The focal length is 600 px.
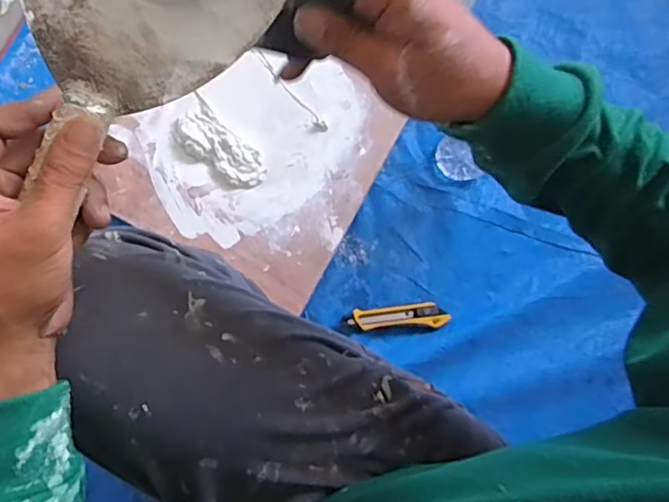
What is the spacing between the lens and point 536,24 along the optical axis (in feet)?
3.54

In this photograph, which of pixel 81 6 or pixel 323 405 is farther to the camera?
pixel 323 405

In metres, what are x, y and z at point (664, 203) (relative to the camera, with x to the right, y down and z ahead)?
(0.191, -0.030, 0.389)

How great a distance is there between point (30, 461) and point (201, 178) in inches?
24.80

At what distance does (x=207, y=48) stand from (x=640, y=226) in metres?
0.28

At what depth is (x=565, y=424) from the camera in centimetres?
91.1

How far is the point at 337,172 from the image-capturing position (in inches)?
35.97

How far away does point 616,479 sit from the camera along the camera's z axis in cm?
29.3

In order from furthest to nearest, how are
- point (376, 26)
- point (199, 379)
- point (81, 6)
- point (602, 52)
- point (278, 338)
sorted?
point (602, 52) > point (278, 338) > point (199, 379) > point (376, 26) > point (81, 6)

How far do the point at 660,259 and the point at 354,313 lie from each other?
1.698 ft

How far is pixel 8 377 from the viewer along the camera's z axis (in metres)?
0.29

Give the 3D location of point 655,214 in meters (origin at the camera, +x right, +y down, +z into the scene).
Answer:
(0.187, -0.024, 0.392)

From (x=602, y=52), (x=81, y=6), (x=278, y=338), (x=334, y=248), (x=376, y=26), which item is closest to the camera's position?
(x=81, y=6)

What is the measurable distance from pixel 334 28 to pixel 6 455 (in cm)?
28.5

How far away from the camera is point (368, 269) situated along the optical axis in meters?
0.92

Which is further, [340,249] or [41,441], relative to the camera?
[340,249]

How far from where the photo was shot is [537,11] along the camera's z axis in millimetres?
1080

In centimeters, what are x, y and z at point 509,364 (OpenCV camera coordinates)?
(24.2, 15.9, 92.4)

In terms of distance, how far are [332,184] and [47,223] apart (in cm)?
65.2

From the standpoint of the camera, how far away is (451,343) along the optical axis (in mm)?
916

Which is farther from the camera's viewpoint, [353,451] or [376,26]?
[353,451]

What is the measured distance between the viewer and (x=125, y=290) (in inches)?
14.64

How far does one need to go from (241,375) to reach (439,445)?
0.632 ft
